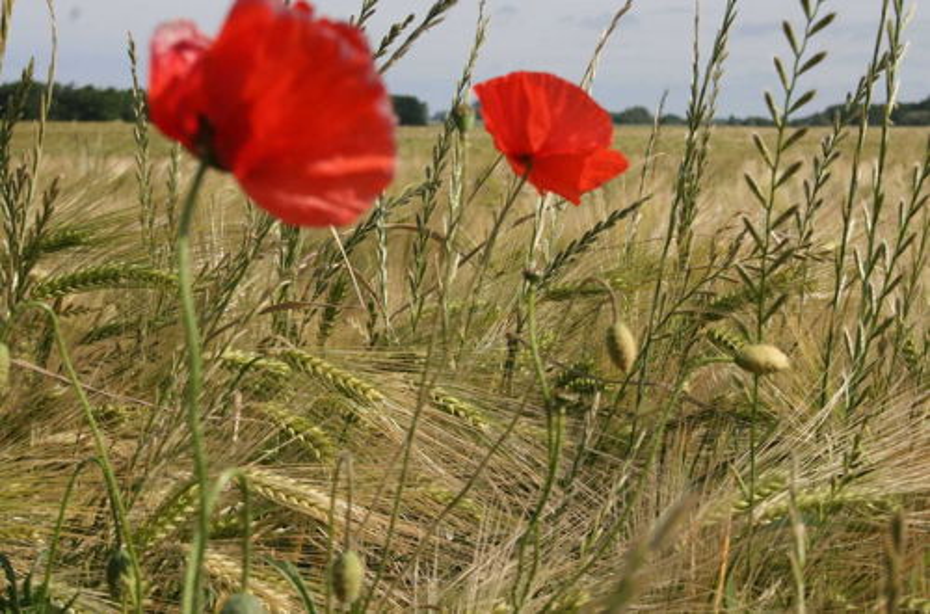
- bigger object the green seed pod at (761, 360) | the red poppy flower at (551, 133): red poppy flower
- camera range to the poppy petal at (317, 188) (metres): 0.49
- true width of the green seed pod at (761, 360) (metres): 0.01
